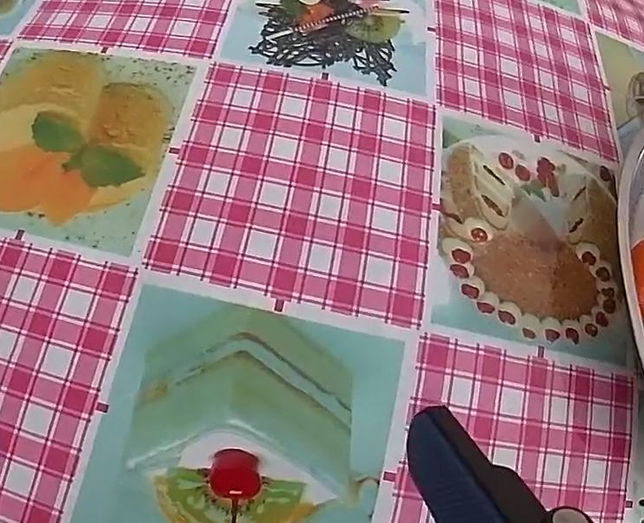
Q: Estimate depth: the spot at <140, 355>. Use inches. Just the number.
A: 8.1
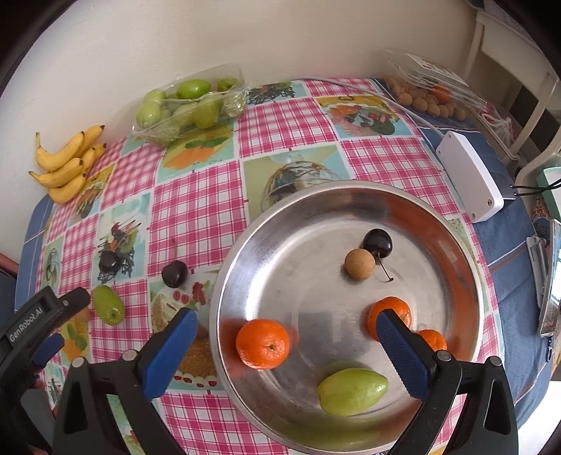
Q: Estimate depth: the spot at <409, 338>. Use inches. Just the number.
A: 3.0
